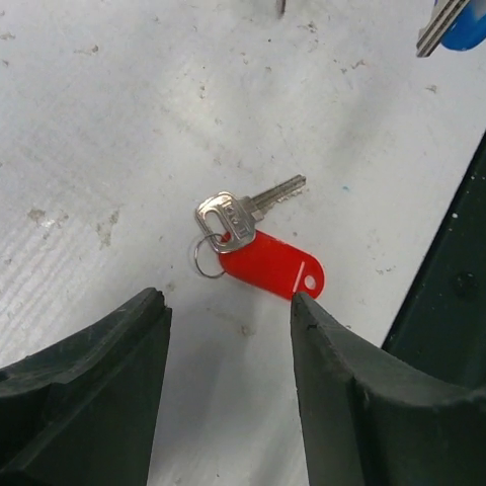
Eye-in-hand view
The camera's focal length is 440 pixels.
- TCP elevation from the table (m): 0.029
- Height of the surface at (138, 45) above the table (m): 0.000
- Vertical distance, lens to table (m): 0.175
